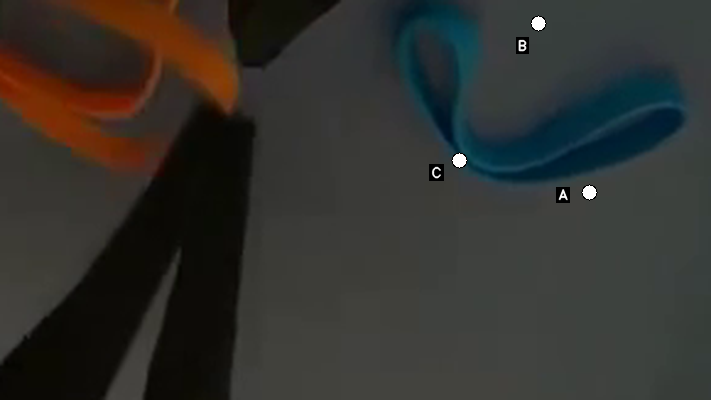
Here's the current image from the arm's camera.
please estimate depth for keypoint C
Roughly 16.8 centimeters.
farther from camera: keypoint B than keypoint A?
Nope.
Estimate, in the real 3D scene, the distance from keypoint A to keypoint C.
Roughly 3.5 centimeters.
